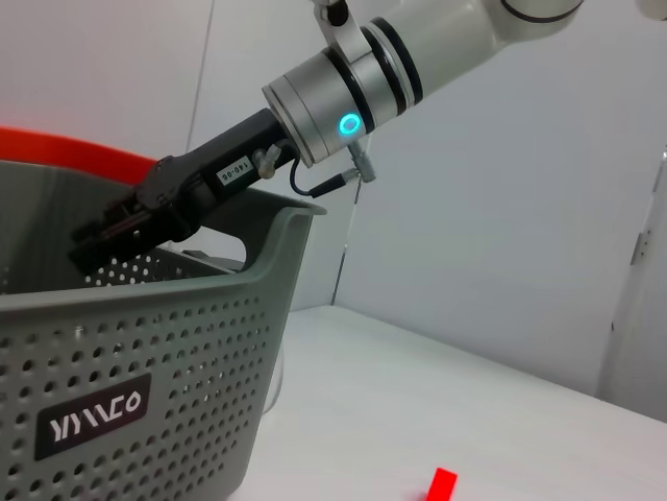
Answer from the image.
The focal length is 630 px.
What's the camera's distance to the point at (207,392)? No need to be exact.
About 34 cm

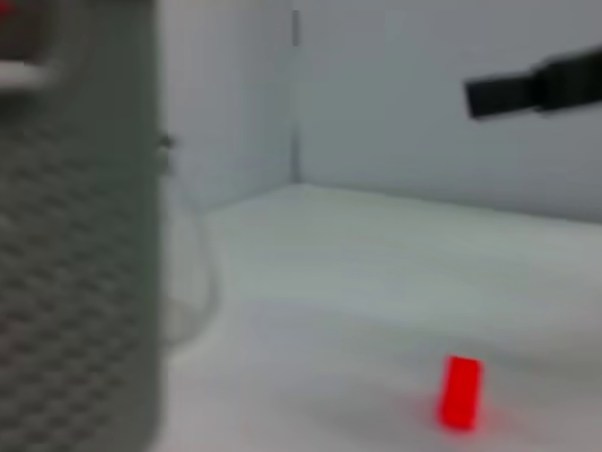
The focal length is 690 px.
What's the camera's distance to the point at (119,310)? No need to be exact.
About 25 cm

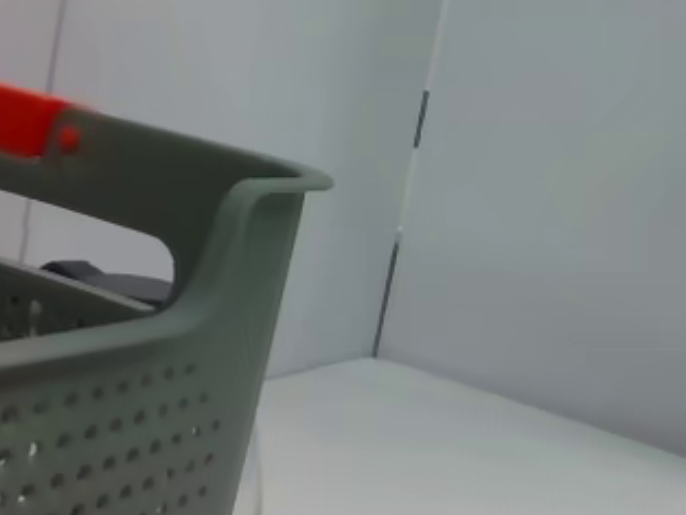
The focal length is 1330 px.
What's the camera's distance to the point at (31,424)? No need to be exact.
About 32 cm

